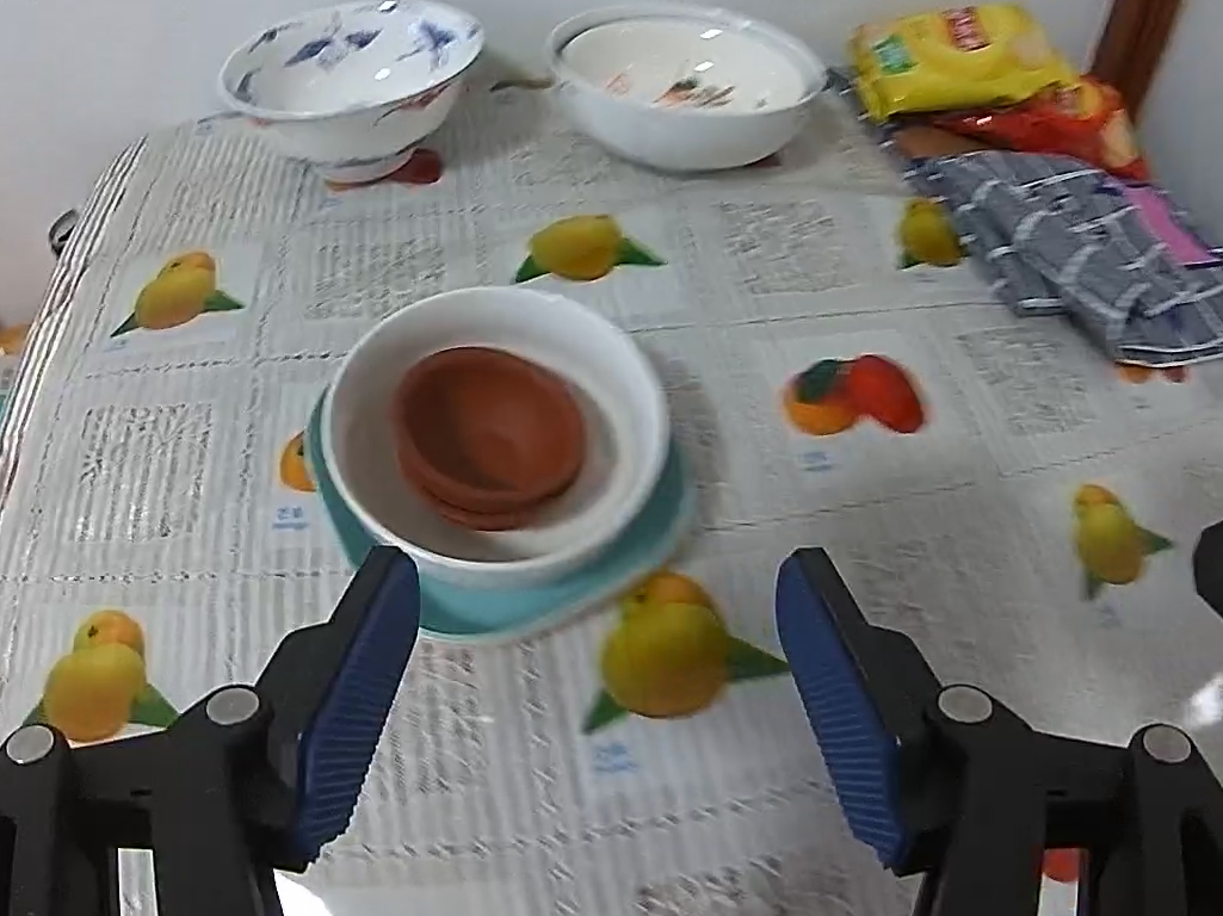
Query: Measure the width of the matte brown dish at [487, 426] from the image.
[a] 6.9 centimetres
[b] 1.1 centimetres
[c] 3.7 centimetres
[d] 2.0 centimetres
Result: a
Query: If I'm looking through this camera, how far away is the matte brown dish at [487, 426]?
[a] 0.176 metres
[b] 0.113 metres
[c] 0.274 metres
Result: c
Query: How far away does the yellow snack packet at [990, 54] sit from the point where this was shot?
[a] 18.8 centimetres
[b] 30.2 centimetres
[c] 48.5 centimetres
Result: c
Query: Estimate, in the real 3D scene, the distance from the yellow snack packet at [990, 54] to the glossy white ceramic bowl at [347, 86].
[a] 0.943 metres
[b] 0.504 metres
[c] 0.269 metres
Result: b
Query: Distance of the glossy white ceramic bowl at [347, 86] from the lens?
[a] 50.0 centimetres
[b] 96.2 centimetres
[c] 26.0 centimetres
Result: a
